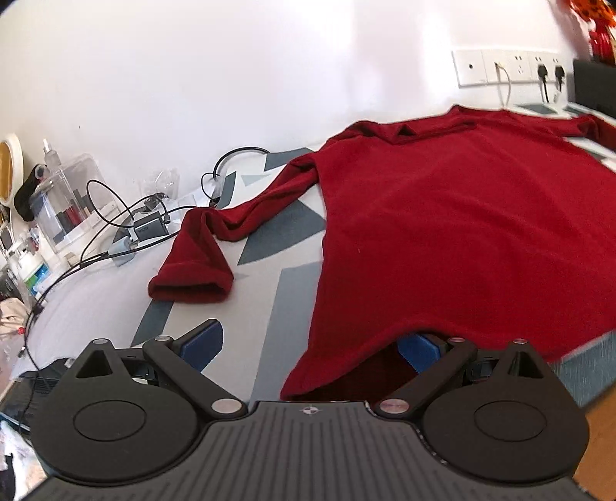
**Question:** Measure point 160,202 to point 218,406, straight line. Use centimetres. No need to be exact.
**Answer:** 61cm

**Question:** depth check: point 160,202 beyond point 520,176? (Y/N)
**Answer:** Y

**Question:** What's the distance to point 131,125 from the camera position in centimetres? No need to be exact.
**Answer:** 53cm

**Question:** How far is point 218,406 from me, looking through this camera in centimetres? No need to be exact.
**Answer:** 6cm

